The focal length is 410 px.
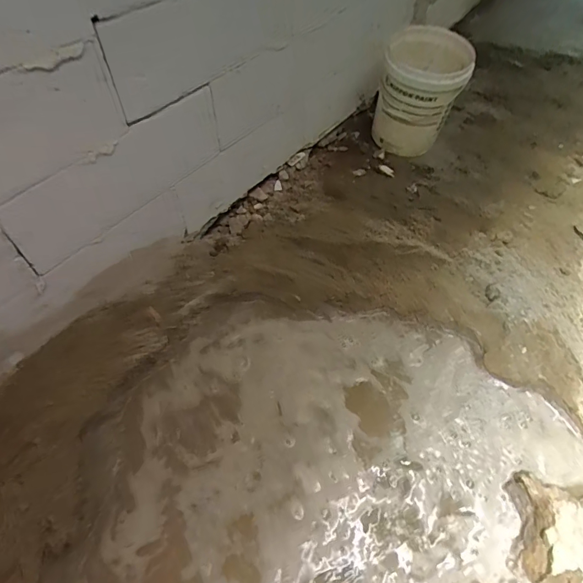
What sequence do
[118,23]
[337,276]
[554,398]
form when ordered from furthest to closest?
[337,276], [554,398], [118,23]

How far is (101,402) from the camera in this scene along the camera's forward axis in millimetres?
819

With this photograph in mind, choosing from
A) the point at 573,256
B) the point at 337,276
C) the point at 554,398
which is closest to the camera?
the point at 554,398

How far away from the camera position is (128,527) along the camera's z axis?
0.730m

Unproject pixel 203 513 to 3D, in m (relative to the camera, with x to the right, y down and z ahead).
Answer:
(-0.160, 0.405, 0.746)

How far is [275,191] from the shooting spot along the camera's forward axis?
57.25 inches

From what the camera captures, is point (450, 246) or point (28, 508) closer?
point (28, 508)

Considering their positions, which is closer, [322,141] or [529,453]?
[529,453]

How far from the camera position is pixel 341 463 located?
2.607 ft

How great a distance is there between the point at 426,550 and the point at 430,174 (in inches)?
50.07

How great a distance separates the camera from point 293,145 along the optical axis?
1.472 meters

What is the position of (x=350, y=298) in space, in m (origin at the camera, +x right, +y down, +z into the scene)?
(0.143, 0.017, 0.995)

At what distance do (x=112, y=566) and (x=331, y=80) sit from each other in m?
1.556

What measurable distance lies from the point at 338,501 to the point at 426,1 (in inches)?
77.24

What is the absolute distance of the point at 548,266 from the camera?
4.162 ft

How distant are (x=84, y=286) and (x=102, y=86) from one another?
18.35 inches

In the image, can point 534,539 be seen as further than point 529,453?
No

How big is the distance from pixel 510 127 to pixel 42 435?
6.420 feet

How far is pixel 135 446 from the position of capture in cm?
80.7

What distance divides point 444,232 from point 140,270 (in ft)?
3.178

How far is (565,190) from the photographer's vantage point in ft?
4.851

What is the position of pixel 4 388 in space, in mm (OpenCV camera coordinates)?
(-660, 224, 937)

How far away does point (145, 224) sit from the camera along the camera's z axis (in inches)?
43.08
